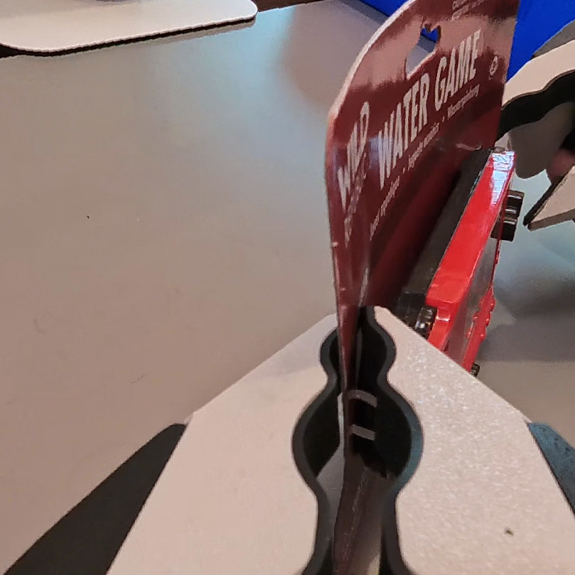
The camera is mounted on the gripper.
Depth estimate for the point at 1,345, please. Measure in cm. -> 21.8 cm.
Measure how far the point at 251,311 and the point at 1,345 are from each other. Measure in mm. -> 95 mm.
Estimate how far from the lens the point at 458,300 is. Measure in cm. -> 15.2 cm.
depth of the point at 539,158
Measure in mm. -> 298 mm.
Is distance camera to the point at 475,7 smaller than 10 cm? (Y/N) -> N.
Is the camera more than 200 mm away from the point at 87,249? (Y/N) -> Y.
